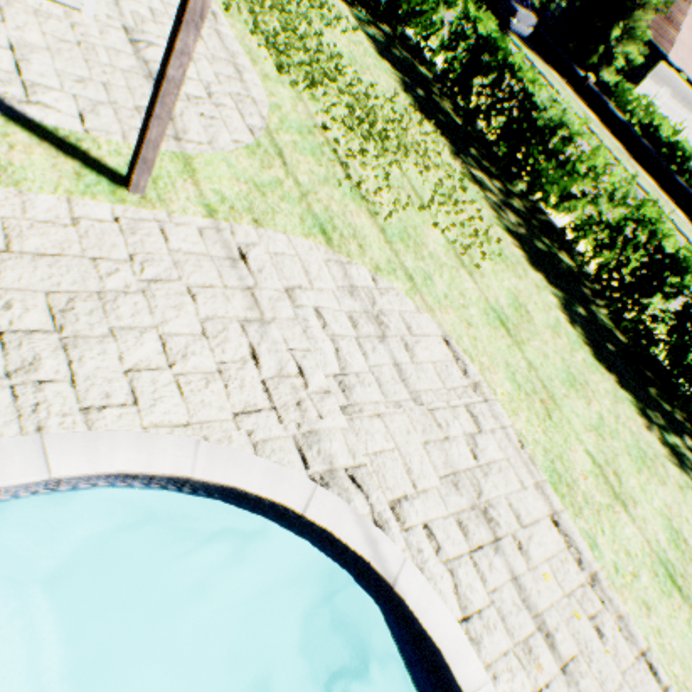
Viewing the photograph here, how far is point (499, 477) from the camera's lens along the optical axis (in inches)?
225

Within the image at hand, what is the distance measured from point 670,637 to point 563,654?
1.92 m

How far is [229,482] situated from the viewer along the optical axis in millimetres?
3909

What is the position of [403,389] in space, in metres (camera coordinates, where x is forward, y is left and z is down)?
(5.77, -0.62, 0.49)

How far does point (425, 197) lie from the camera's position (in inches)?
370

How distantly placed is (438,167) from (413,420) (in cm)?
657

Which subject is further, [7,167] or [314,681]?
[314,681]

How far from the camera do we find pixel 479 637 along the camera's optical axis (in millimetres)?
4237

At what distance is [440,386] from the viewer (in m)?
6.18

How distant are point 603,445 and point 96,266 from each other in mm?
6689

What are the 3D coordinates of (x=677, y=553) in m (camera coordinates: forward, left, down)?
(6.72, -4.33, 2.71)

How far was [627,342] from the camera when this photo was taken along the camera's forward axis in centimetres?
1040

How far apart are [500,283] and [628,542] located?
439cm

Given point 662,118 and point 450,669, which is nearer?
point 450,669

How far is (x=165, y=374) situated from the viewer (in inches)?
168

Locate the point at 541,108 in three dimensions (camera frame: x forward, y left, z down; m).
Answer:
(11.45, -4.00, -4.79)

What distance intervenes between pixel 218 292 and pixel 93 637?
3.78 m

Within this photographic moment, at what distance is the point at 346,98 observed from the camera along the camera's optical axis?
1021 centimetres

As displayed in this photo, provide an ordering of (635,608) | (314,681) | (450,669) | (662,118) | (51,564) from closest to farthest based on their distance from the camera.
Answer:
(450,669), (51,564), (314,681), (635,608), (662,118)

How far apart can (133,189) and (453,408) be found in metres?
4.00

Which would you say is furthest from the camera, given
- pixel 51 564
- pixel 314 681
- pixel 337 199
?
pixel 337 199

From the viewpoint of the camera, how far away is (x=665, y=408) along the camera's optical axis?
9520 millimetres

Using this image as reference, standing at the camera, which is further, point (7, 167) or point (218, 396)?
point (7, 167)
